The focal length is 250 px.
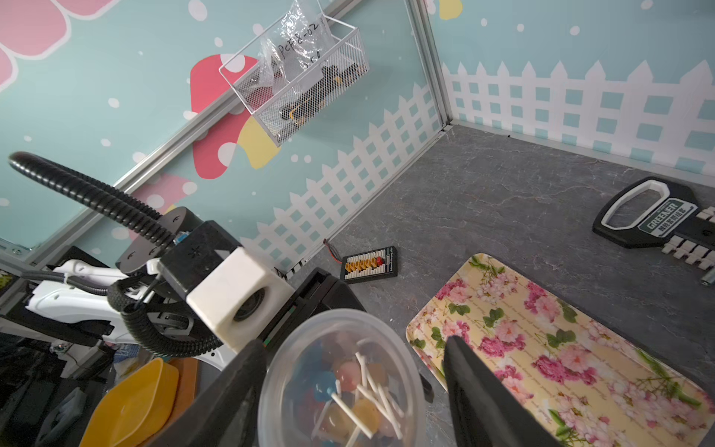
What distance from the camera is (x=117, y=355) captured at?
0.77 m

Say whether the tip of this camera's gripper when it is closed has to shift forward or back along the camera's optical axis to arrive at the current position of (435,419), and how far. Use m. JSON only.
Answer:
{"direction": "forward", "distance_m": 0.283}

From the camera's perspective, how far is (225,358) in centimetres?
41.4

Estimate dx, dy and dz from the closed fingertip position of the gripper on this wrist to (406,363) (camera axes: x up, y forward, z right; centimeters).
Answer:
(0.4, -1.0, 1.8)

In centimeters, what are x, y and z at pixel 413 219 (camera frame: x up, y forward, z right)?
(-0.7, 63.4, 15.8)

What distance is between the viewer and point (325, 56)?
461mm

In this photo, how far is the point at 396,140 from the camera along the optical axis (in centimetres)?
81.0

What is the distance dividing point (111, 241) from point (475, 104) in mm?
986

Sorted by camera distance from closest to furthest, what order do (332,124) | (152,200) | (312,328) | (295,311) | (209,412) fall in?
(209,412) → (312,328) → (295,311) → (152,200) → (332,124)

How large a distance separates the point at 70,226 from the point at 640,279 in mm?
998

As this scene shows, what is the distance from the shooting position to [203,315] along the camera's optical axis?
0.324 ft

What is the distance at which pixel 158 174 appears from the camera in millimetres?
557

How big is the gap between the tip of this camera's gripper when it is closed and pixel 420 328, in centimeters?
41.7

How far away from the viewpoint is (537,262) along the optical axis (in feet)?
1.44

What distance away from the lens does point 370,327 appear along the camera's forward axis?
9.0 cm

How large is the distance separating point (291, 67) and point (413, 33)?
0.38 meters

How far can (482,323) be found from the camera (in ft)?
1.38

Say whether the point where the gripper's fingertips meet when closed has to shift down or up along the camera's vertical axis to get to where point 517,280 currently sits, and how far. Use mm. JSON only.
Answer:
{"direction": "down", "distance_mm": 52}

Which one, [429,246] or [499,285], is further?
[429,246]

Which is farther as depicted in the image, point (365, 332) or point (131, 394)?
point (131, 394)

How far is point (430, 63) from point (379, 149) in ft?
0.87

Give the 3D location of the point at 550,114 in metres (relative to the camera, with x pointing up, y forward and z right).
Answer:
(0.213, 0.561, 0.448)

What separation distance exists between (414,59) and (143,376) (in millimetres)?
1140

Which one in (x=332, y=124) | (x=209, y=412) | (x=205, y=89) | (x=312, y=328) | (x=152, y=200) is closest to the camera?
(x=209, y=412)

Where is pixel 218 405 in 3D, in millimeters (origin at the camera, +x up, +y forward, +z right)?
(-46, 66, -35)

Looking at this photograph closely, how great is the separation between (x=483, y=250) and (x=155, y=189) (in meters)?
0.72

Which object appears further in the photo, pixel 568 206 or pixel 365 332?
pixel 568 206
